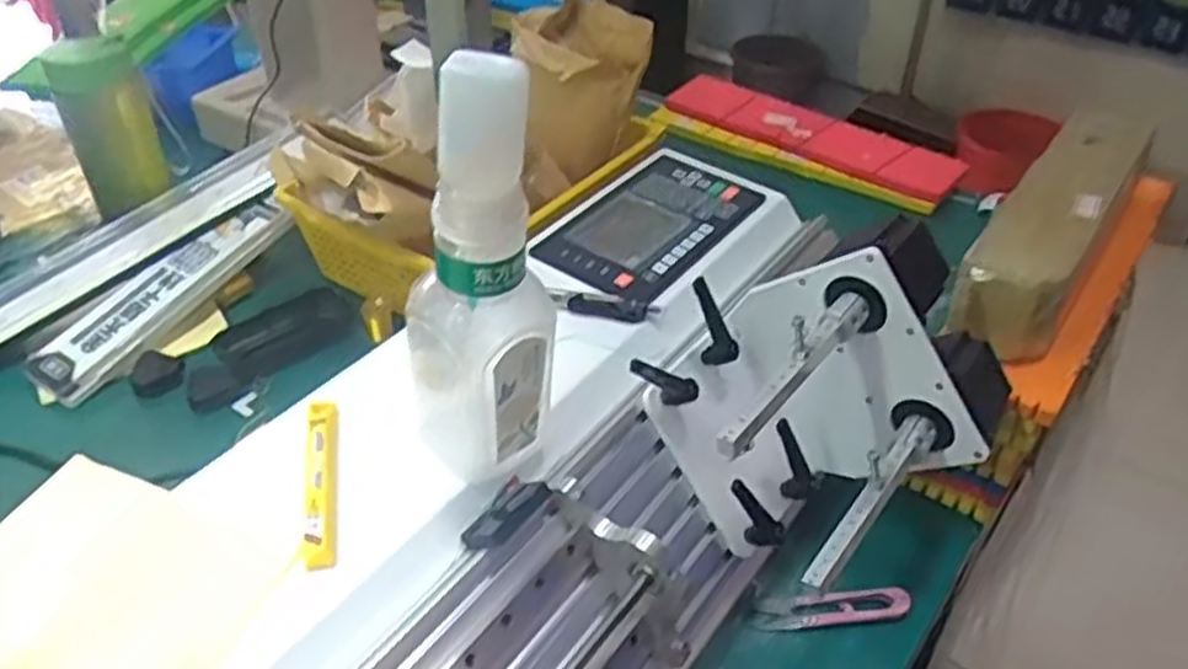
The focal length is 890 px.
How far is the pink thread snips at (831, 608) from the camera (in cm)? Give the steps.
Edge pixels: (751, 617), (912, 602)
True size across the line of sight ≈ 10.1 cm
Size in the image = √((912 − 751)² + (617 − 602)²) = 162 px
Depth = focal length × true size ÷ size in the image = 890 × 10.1 ÷ 162 = 55.5 cm
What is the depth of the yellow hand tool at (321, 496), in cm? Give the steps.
Edge pixels: (320, 401), (317, 570)
True size across the line of sight ≈ 8.5 cm
Size in the image = √((320 − 317)² + (570 − 401)²) = 169 px
Depth = focal length × true size ÷ size in the image = 890 × 8.5 ÷ 169 = 44.8 cm
